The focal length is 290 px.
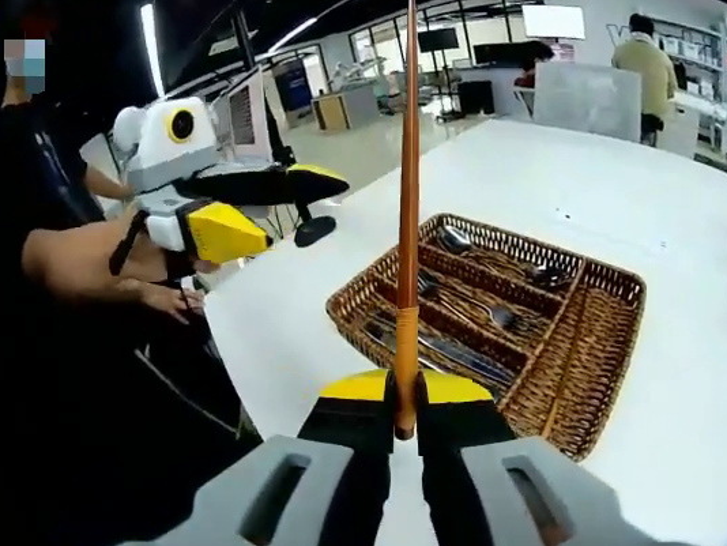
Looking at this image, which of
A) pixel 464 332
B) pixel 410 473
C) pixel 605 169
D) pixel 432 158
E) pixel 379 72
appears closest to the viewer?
pixel 410 473

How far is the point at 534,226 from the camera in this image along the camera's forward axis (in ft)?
1.452

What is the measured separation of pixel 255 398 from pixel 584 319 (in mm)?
446

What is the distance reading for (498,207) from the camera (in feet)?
1.689

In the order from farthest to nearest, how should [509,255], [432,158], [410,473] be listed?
[432,158] > [509,255] > [410,473]

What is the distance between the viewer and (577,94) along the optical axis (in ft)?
2.263

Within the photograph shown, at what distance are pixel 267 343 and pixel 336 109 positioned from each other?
5.051 metres

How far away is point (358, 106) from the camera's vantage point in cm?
452.4

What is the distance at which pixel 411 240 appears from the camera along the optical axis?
0.114 metres

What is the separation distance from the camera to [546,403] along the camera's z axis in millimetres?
233

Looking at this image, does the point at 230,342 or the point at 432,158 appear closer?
the point at 230,342

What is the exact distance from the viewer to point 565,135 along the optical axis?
706 mm

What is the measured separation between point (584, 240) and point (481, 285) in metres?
0.217

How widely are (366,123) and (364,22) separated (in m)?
2.715

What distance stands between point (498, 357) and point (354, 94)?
5.204m

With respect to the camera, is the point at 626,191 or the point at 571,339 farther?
the point at 626,191

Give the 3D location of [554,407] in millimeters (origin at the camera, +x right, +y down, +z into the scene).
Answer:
(188, 145, 224)

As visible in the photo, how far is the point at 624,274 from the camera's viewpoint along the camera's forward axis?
9.95 inches

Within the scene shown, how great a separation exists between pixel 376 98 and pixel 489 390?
561.0cm

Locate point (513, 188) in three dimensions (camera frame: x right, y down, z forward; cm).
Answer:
(32.6, -18.2, 54.9)

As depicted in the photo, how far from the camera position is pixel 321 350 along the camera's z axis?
390 mm

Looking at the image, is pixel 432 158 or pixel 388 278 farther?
pixel 432 158

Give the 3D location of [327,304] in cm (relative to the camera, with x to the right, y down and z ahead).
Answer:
(-4.8, 4.2, 38.0)
